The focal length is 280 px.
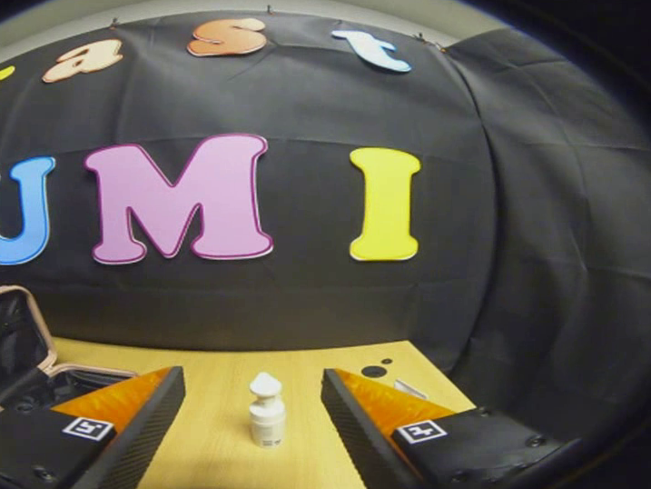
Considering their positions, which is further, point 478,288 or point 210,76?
point 478,288

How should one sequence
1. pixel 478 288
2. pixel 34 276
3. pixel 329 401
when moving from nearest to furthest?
pixel 329 401
pixel 34 276
pixel 478 288

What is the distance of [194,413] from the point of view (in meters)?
0.345

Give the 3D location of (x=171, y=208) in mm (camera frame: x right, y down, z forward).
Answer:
(-271, -82, 437)

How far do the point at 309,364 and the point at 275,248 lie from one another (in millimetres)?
295

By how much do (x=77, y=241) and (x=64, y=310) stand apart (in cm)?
21.6

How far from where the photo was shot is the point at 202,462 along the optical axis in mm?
228

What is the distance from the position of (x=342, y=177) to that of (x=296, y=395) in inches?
18.69

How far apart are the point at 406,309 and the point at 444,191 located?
33.5cm

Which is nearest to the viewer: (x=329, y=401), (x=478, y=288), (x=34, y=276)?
(x=329, y=401)

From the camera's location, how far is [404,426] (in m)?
0.071

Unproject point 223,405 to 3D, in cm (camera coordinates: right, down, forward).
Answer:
(-16.2, 32.2, 38.1)

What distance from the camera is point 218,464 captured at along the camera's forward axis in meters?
0.229

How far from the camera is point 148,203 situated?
42.1 cm

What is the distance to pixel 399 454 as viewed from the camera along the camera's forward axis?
5.8cm

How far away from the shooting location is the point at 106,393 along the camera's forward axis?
2.77 inches

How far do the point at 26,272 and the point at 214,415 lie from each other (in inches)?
23.71

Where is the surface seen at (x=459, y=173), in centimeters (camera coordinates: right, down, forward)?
(36.5, -21.7, 61.2)

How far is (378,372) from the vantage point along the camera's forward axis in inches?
20.72

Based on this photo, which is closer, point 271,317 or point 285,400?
point 285,400

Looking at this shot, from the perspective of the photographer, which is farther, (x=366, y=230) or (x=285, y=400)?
(x=366, y=230)

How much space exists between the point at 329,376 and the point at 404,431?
64 millimetres

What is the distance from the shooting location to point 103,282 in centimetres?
42.6
